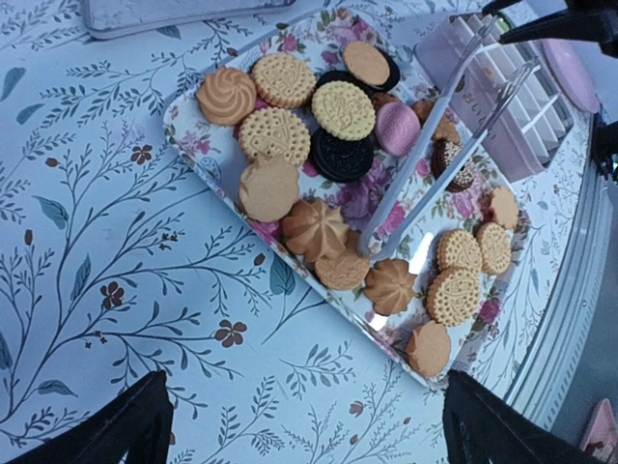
Prompt: Planning a pinch grasp on the golden cookie at pixel (342, 108): how wide is it?
Options: 2.6 in | 1.9 in | 5.2 in | 3.7 in
Response: 1.9 in

Prompt: what depth is the floral tray at
Options: 21.0 in | 14.5 in | 10.0 in
Response: 10.0 in

Prompt: Let me know the depth of the golden cookie at pixel (342, 108).
Options: 1.9 in | 4.0 in | 8.6 in
Response: 8.6 in

Prompt: depth from camera for the flower-shaped cookie at pixel (389, 280)
Options: 4.5 in | 8.5 in
Response: 8.5 in

